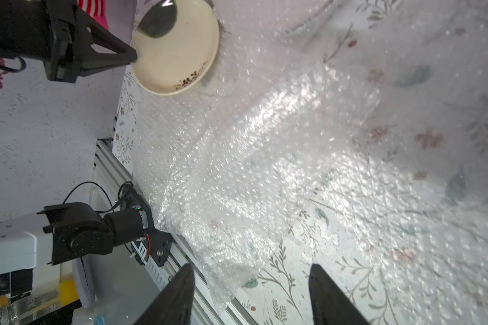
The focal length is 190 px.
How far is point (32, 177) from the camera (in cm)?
49.6
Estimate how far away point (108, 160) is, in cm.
52.6
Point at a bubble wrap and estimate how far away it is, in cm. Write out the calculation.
Position in the image: (235, 144)
Edge pixels: (168, 230), (292, 51)
Apparent size = √((292 − 168)² + (230 − 51)²) = 218 px
Actual size ≈ 33.8 cm
Distance = focal length × actual size ÷ apparent size = 190 × 33.8 ÷ 218 = 29.5 cm
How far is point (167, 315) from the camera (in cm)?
6.5
